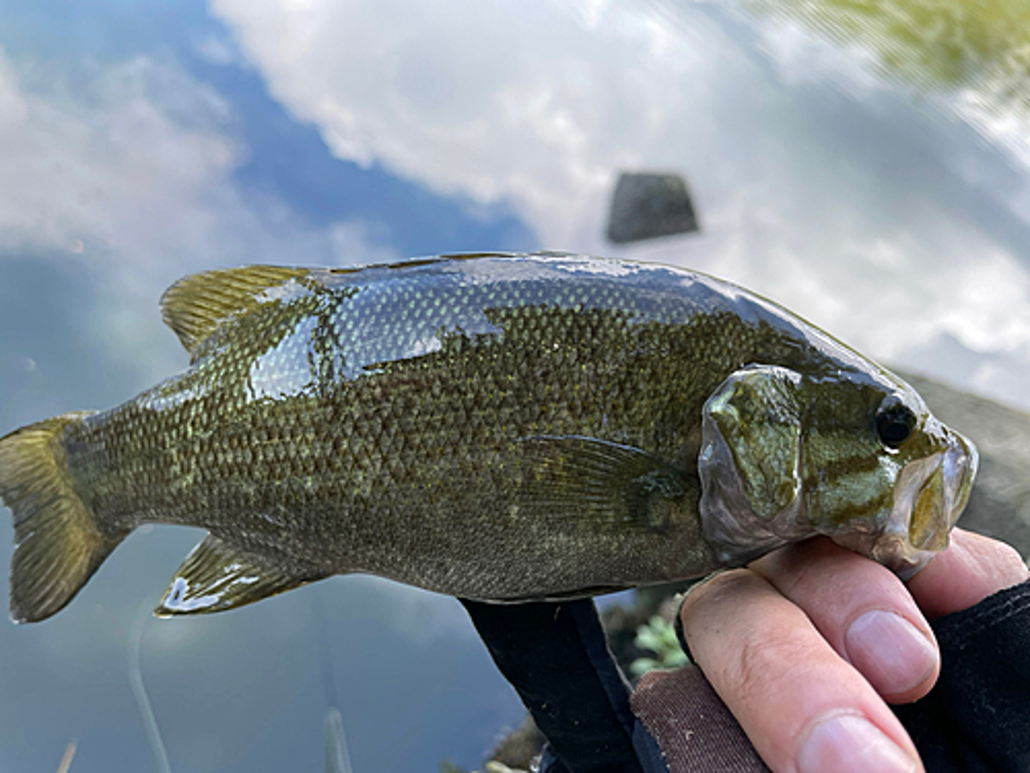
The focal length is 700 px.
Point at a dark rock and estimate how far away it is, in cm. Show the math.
Position in the image: (649, 207)
Edge pixels: (610, 213), (691, 203)
Span in pixels = √((691 - 610)² + (213 - 203)²) = 82 px
Physical span ≈ 20.0 cm
Distance from the camera = focal length × physical span / span in pixels = 700 × 20.0 / 82 = 170.7 cm
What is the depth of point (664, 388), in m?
0.510
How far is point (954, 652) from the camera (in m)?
0.518
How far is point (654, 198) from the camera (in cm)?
173.9
